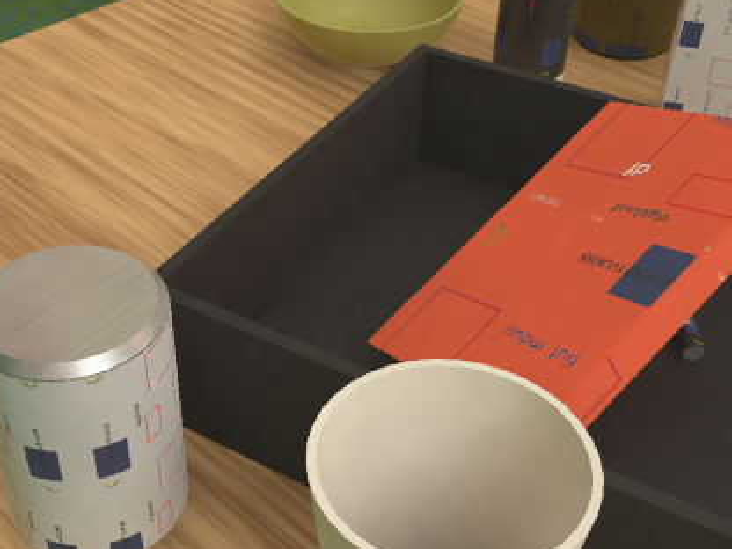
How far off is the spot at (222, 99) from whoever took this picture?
717 mm.
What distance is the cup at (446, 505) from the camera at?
389 mm.
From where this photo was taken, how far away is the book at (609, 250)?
463 mm.
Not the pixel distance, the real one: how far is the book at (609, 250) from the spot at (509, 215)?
70 mm.
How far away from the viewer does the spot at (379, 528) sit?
388 mm.
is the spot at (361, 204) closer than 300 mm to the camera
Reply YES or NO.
NO.
